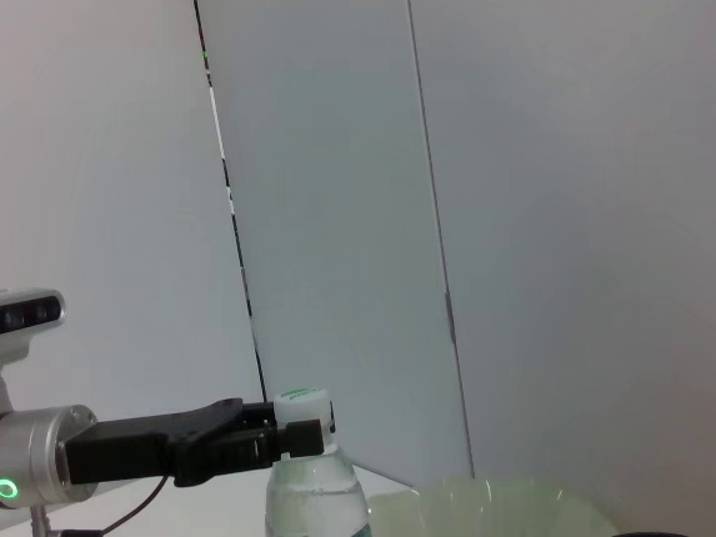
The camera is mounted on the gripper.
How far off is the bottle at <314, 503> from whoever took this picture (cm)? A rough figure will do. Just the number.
41
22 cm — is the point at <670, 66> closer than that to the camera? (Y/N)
N
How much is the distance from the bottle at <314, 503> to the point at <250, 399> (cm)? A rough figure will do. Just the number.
63
